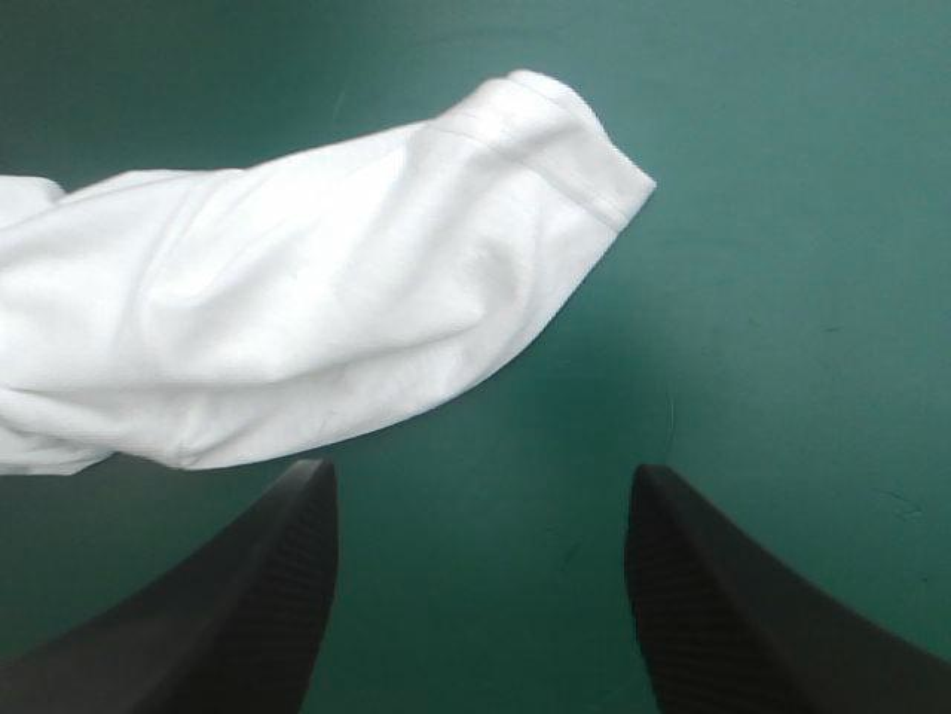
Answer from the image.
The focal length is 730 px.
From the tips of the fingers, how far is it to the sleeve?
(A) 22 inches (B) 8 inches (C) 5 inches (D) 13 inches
C
